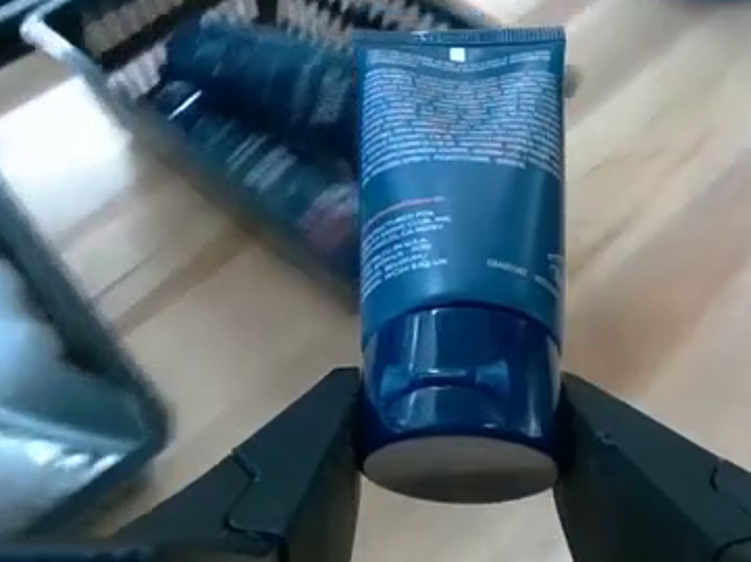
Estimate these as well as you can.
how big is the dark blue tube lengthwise ~72 mm
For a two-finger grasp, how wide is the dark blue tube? ~30 mm
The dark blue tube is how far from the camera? ~95 mm
